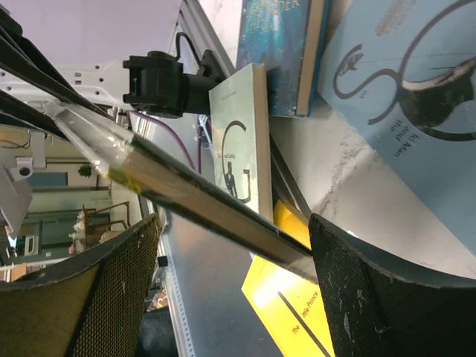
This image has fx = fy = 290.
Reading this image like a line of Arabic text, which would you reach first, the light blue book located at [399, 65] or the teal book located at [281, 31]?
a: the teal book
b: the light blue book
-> b
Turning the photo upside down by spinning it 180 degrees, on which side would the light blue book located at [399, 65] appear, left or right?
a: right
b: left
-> b
